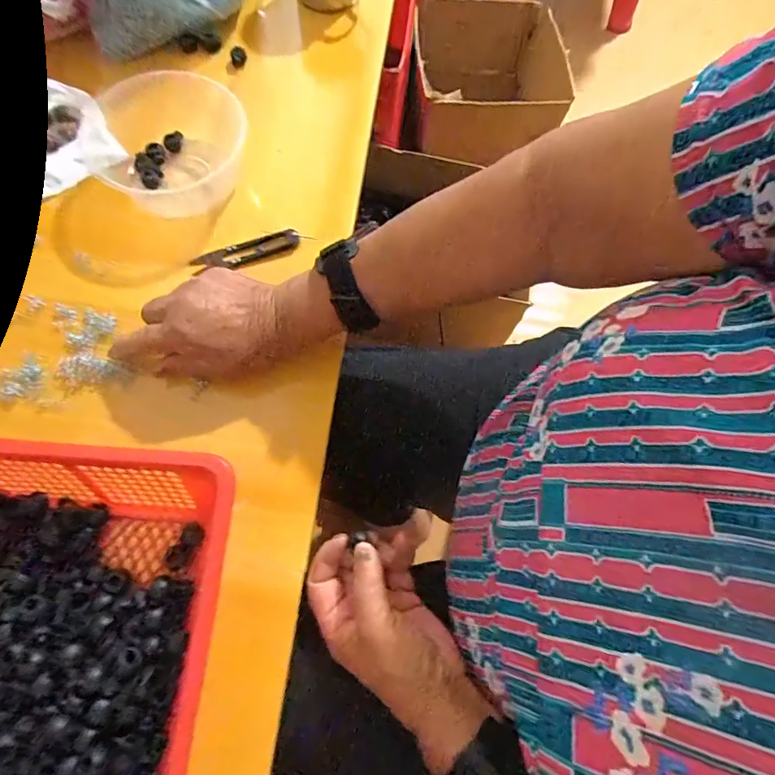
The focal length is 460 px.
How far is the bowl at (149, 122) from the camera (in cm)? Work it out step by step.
Opposite edges: (105, 119), (247, 120)
Physical size ≈ 13.7 cm
Size in pixels = √((247 - 105)² + (120 - 119)²) = 142 px
Depth = focal length · physical size / size in pixels = 460 · 13.7 / 142 = 44.4 cm
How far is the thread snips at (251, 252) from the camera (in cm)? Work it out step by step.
Opposite edges: (192, 266), (299, 234)
Physical size ≈ 10.4 cm
Size in pixels = √((299 - 192)² + (266 - 234)²) = 112 px
Depth = focal length · physical size / size in pixels = 460 · 10.4 / 112 = 42.7 cm
